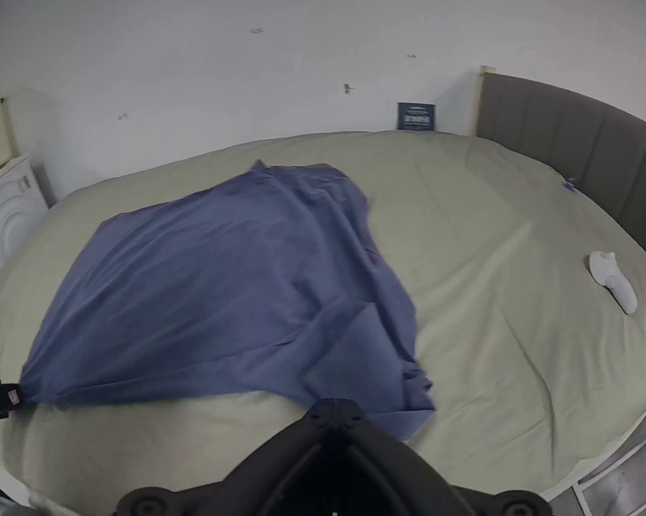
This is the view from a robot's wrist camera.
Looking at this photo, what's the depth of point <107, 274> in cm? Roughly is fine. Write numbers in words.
Thirty-nine centimetres.

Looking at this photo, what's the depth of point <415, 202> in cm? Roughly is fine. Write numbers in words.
Forty-nine centimetres.

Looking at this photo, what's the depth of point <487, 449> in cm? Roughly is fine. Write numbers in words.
Sixteen centimetres.

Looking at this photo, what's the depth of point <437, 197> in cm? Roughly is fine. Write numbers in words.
Fifty centimetres.

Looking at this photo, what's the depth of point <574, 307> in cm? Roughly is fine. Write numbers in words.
Twenty-seven centimetres.

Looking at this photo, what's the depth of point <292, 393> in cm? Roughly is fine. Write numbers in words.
Twenty-two centimetres.

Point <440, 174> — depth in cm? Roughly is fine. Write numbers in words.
Fifty-nine centimetres.

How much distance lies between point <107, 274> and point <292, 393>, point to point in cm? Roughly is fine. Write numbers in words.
Forty-one centimetres.

